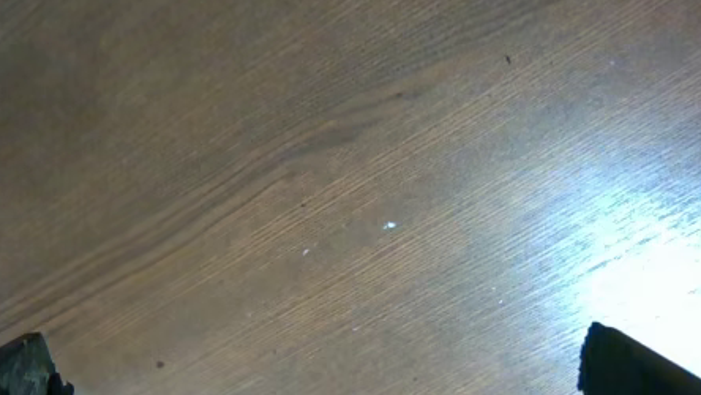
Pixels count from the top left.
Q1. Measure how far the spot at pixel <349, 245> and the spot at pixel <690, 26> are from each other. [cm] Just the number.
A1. 24.0

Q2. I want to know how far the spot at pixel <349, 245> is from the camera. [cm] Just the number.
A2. 33.2

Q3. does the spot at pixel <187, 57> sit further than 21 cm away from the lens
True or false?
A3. True.

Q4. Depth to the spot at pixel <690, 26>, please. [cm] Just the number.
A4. 31.7

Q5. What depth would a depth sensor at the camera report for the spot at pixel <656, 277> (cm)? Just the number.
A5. 34.3

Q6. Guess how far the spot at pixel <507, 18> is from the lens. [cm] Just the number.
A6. 31.2

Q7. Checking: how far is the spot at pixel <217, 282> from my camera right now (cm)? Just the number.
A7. 33.3

